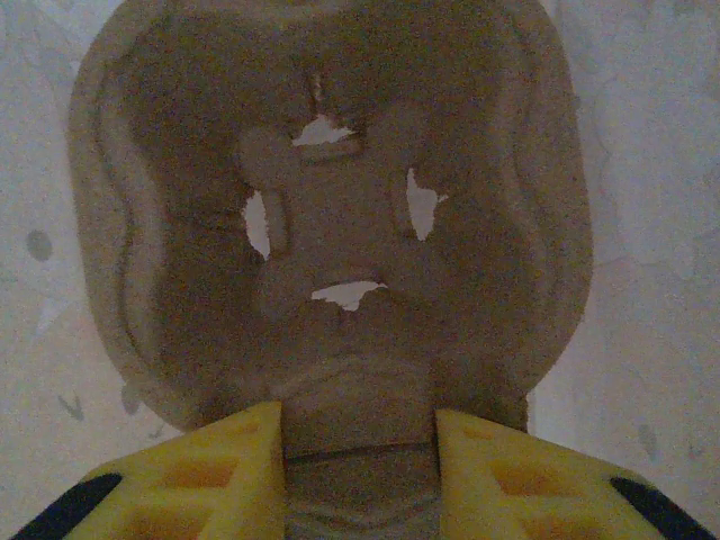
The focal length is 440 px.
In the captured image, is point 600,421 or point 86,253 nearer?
point 86,253

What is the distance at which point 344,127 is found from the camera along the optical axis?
124 millimetres

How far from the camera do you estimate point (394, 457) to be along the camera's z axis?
0.285 feet

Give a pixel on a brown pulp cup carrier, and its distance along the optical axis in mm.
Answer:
[338, 146], 124 mm

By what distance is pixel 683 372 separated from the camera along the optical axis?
0.591ft

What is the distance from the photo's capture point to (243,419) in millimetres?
82

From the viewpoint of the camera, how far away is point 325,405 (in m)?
0.089

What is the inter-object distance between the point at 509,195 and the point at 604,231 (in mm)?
94

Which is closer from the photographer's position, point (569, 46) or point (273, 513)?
point (273, 513)

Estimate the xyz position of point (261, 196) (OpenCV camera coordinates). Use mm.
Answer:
(-27, -21, 125)

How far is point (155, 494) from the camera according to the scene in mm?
60

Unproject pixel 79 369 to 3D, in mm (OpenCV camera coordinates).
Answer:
(-120, 43, 188)

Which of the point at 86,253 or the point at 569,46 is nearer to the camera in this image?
the point at 86,253

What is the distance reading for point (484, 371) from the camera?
94 millimetres

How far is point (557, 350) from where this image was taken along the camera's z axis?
90 mm

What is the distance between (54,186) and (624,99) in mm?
213

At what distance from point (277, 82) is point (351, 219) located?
0.041 meters

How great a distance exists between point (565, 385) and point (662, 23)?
0.449ft
